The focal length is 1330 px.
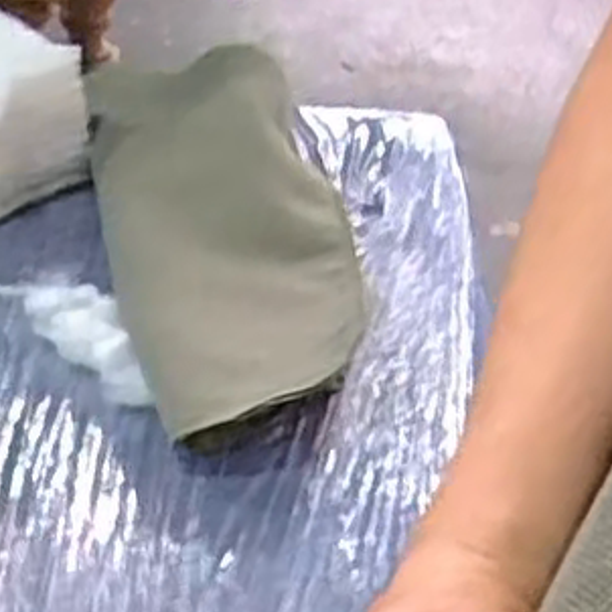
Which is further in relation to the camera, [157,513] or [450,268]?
[450,268]

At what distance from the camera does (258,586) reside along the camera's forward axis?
80.5 cm

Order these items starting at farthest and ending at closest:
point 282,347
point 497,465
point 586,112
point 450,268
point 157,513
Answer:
point 450,268, point 282,347, point 157,513, point 586,112, point 497,465

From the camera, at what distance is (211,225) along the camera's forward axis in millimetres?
1040

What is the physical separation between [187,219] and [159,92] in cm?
15.8

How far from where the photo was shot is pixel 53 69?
108.2cm

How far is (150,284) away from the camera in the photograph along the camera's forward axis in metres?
0.968

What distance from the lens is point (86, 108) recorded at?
1.092 m

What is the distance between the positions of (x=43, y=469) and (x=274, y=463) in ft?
0.504

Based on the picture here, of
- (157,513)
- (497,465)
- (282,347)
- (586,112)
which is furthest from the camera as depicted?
(282,347)

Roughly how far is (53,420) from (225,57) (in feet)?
1.369

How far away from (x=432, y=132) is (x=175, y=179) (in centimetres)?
31.4

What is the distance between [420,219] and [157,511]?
419 mm

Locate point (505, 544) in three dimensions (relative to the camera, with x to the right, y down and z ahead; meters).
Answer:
(0.058, 0.069, 0.382)

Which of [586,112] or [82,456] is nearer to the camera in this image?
[586,112]

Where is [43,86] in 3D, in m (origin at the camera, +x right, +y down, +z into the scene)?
(-0.211, -0.177, 1.068)

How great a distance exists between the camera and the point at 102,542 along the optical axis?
2.714 feet

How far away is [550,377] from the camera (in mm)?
402

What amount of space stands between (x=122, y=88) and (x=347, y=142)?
0.697 feet

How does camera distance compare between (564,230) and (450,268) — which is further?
(450,268)

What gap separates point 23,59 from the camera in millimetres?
1081

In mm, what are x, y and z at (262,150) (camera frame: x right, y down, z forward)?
(-37, -130, 1115)

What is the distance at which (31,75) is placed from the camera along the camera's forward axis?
3.506 ft
